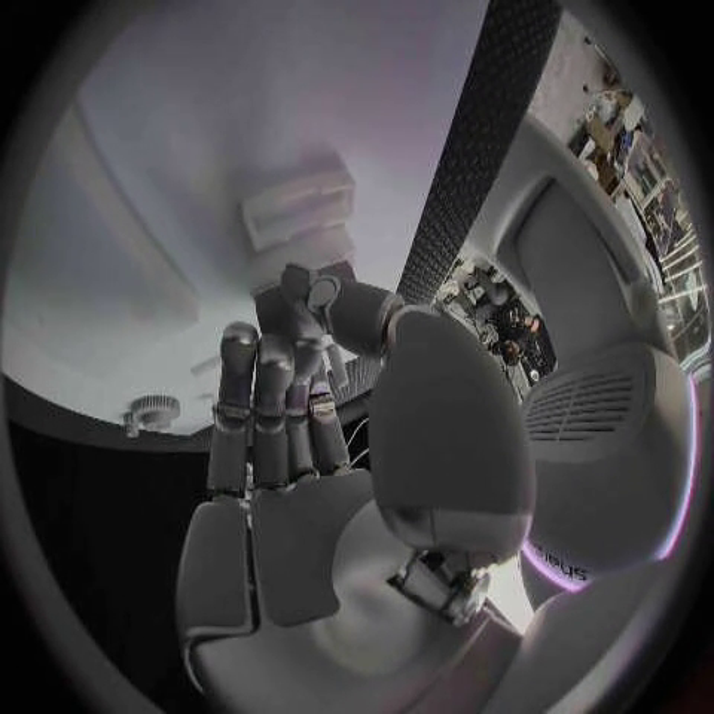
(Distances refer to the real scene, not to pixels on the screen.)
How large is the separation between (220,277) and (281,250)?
0.040 meters

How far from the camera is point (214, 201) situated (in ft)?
0.229

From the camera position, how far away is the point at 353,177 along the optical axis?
9.3cm

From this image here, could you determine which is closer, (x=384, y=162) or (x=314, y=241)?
(x=384, y=162)

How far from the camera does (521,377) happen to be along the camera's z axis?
2043mm

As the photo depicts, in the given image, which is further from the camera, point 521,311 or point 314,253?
point 521,311

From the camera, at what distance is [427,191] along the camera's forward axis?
11.7 cm

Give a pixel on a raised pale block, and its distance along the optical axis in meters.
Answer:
(304,213), 0.092 meters

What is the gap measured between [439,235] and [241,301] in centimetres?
18.2

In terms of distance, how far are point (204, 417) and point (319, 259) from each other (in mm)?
270

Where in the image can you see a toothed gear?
[148, 412]

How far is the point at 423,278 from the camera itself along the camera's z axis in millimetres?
228

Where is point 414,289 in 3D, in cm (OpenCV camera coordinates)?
(7.9, -6.7, 24.0)

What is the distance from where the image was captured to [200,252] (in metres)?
0.084

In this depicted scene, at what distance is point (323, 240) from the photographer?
118 millimetres

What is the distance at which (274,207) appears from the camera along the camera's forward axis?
0.267 ft

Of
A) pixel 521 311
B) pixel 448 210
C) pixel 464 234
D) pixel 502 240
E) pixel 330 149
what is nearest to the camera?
pixel 330 149

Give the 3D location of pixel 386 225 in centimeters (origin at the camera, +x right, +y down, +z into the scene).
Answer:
(2.5, -7.4, 13.0)

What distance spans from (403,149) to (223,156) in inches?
3.58
